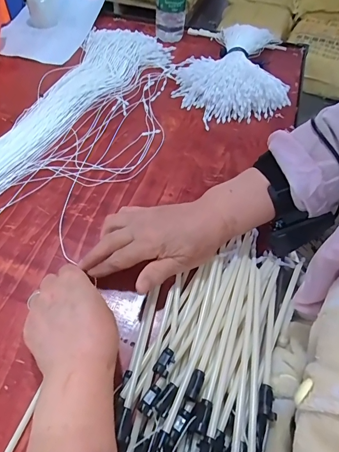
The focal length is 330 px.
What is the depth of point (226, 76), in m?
0.585
